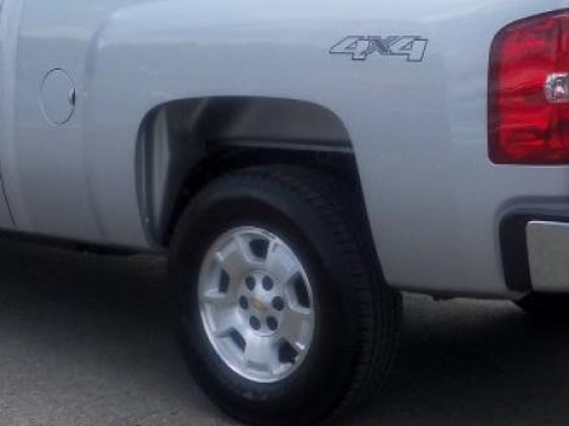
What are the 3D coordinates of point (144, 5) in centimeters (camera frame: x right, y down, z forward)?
(-50, -74, 530)

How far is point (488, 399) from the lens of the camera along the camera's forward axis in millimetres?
5588

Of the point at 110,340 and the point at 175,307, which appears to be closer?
the point at 175,307

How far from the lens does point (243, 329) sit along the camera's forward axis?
5.20m

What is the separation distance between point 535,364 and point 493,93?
1.98 metres

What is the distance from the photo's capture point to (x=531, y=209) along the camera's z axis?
4365 mm

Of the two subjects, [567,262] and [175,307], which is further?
[175,307]

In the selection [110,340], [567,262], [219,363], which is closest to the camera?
[567,262]

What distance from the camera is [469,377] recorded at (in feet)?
19.3

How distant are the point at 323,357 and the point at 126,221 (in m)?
1.08

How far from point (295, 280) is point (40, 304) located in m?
2.37

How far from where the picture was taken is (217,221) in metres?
5.15

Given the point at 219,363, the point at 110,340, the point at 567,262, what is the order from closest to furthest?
1. the point at 567,262
2. the point at 219,363
3. the point at 110,340

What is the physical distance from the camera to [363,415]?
5.33 metres

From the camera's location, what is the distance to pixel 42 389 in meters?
5.67

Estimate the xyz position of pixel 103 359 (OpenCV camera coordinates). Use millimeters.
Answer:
(-739, 598, 6089)

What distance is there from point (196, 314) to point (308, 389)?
57cm

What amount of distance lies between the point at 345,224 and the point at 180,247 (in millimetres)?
709

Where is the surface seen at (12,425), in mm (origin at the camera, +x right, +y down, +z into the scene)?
(-957, 746, 5233)

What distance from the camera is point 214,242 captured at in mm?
5192

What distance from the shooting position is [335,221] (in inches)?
191

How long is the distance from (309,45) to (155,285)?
289 centimetres
